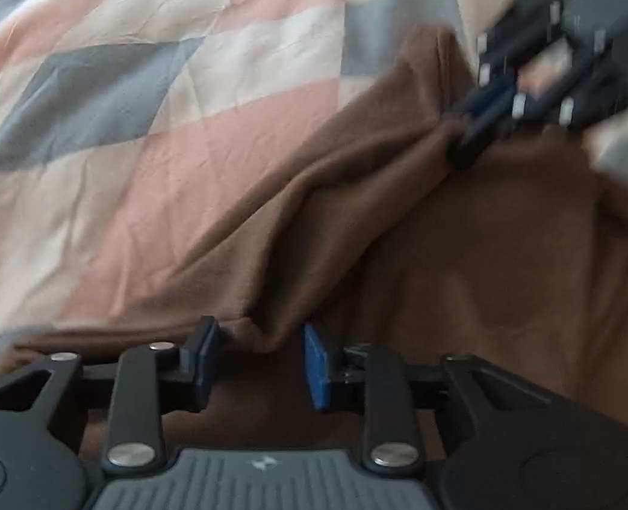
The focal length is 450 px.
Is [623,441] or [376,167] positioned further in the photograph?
[376,167]

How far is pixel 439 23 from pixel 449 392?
36.3 cm

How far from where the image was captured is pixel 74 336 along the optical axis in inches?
5.69

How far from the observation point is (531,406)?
0.256 feet

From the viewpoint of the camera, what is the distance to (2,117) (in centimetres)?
23.6

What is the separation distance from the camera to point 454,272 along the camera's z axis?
0.199m

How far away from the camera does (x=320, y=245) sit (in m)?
0.179

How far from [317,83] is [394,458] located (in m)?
0.257

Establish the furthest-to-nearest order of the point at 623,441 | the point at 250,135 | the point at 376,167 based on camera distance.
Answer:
the point at 250,135 > the point at 376,167 > the point at 623,441

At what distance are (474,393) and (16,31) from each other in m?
0.414

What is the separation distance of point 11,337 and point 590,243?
283mm

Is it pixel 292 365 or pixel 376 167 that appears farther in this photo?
pixel 376 167

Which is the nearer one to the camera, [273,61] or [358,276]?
[358,276]

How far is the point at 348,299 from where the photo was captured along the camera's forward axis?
0.186 metres

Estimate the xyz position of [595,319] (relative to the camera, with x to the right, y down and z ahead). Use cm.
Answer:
(14.3, 3.4, 19.7)

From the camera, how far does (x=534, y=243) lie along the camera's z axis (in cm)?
21.0

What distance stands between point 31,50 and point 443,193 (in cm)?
31.5

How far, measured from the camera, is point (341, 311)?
0.181 metres

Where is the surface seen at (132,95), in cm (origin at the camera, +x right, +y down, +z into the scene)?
(-11.4, -10.1, 26.1)

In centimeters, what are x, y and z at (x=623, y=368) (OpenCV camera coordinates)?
(15.5, 5.9, 18.3)

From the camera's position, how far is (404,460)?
65 millimetres

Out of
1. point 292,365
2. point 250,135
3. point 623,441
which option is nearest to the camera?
point 623,441

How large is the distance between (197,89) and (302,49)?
0.087 m
